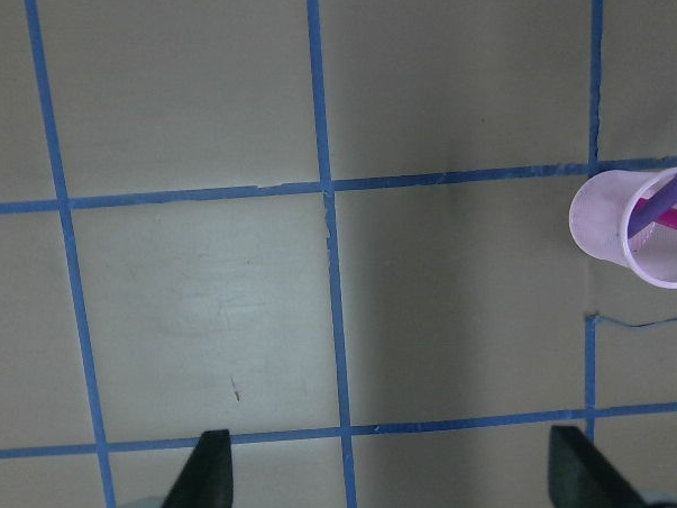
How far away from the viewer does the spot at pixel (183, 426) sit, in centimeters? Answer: Roughly 51.6 cm from the viewpoint.
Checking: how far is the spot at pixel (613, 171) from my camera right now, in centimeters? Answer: The spot at pixel (613, 171) sits about 44.7 cm away.
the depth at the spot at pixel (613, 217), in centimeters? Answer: Around 39.3 cm.
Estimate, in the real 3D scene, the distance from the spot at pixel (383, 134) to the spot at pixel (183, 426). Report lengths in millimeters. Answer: Close to 341 mm.
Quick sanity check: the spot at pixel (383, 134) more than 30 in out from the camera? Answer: no
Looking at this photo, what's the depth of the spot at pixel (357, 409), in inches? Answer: Roughly 20.1 in.
